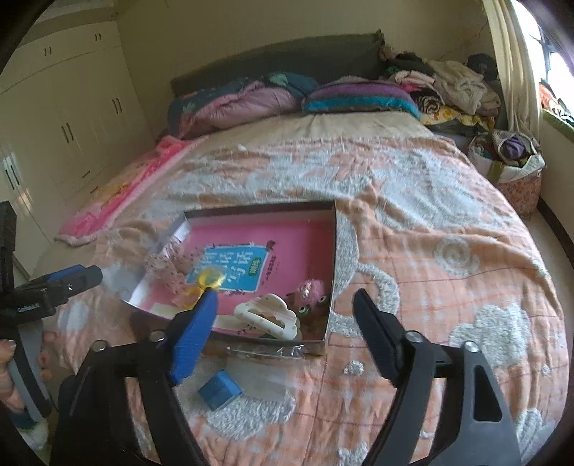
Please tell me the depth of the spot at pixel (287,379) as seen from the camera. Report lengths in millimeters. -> 189 mm
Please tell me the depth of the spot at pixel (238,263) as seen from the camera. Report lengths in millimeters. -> 315 mm
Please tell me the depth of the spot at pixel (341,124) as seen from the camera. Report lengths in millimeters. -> 812 mm
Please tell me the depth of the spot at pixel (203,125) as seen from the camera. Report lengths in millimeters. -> 1189 mm
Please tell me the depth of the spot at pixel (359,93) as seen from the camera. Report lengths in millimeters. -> 901 mm
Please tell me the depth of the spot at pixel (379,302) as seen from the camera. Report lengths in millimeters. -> 222 mm
